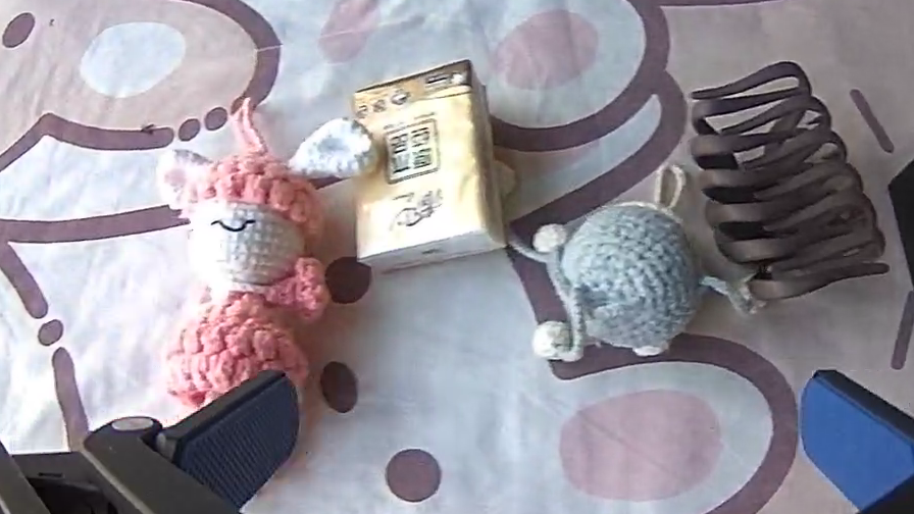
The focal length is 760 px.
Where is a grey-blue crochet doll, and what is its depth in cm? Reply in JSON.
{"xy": [627, 273], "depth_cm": 25.7}
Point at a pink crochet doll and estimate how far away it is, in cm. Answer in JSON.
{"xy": [253, 213], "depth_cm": 26.6}
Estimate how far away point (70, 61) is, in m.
0.348
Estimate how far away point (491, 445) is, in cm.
28.0
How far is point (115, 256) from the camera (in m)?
0.305
